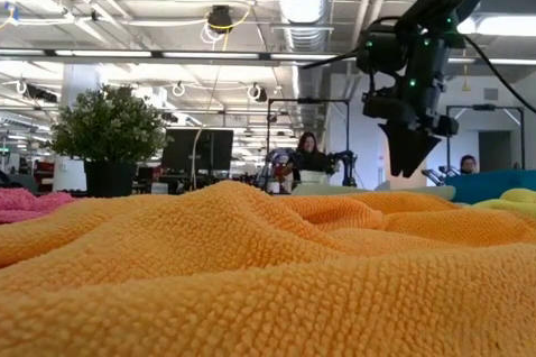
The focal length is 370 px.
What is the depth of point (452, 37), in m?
0.509
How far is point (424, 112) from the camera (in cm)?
51.1
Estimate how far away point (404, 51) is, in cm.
55.7
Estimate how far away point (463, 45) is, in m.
0.525
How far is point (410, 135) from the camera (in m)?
0.501
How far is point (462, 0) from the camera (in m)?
0.501
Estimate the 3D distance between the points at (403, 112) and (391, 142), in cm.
7.5
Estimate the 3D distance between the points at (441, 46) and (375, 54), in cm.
9.5
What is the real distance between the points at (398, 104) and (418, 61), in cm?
9.9
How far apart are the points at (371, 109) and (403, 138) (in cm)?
7.1
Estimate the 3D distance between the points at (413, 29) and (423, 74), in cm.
7.5
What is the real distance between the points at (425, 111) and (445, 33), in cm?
11.4
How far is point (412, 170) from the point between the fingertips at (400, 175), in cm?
2.3
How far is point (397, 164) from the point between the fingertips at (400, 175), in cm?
3.2
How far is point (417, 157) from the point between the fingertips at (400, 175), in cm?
3.9
